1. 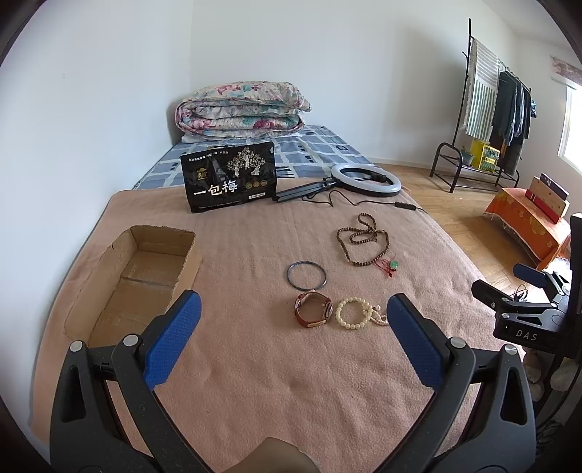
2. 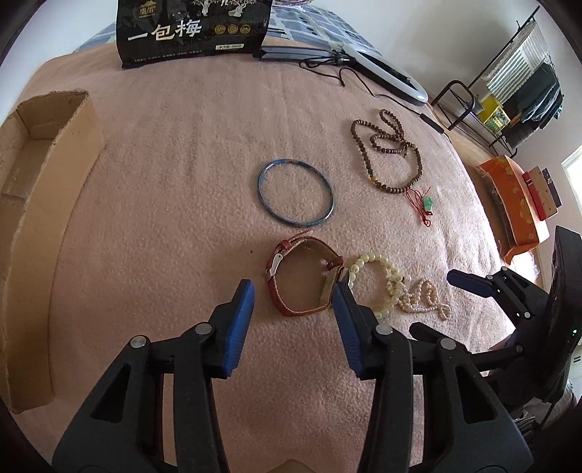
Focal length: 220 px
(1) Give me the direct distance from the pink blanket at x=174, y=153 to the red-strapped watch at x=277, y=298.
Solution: About 0.151 metres, straight-line.
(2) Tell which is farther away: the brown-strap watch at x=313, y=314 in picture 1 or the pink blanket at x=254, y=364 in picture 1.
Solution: I'd go with the brown-strap watch.
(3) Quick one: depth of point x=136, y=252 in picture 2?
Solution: Maybe 0.133 metres.
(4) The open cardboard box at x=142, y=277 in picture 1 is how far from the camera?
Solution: 0.339 metres, roughly.
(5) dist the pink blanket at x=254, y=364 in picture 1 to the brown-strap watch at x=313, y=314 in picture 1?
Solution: Around 0.119 metres, point to point.
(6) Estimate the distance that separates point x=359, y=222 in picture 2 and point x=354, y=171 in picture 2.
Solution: Estimated: 0.062 metres.
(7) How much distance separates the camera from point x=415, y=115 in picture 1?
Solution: Looks like 1.662 metres.
